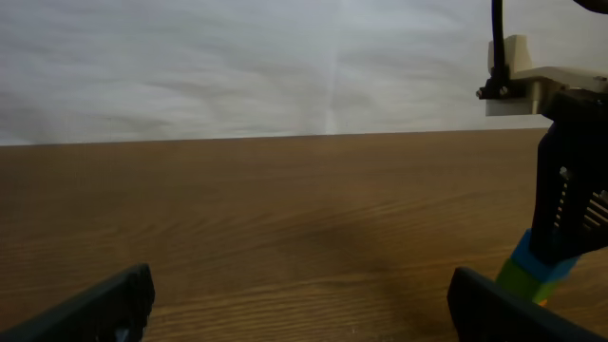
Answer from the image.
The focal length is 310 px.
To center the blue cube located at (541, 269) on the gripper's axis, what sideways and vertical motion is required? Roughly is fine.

16 centimetres to the right; 8 centimetres down

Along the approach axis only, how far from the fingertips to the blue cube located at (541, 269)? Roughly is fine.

10 centimetres

